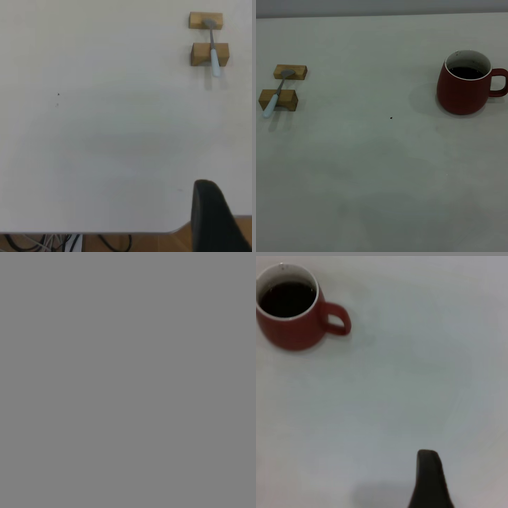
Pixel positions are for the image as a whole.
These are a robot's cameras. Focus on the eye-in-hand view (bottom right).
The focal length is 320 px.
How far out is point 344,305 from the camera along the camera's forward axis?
0.48m

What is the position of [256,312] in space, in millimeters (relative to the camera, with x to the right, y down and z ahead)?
(-153, -85, 391)

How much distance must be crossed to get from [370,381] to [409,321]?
115 millimetres

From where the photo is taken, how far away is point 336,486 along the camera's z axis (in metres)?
0.40

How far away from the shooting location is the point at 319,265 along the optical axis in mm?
501

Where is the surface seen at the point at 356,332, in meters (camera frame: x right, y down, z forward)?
(-0.038, -0.074, 0.472)

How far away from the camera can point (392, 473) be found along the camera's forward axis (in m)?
0.41

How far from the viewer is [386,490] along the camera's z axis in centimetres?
40.6

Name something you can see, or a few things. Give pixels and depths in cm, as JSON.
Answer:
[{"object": "cup", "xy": [288, 329], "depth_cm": 39.6}]

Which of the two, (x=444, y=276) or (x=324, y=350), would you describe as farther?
(x=444, y=276)

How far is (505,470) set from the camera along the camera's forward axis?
435 millimetres

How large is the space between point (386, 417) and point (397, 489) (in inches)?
3.69

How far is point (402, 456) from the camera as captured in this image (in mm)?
422

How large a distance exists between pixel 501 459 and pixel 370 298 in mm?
299

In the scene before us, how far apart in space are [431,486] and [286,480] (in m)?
0.34

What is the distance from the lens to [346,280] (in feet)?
1.64

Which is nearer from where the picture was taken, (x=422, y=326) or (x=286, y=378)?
(x=286, y=378)

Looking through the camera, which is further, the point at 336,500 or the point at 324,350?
the point at 324,350
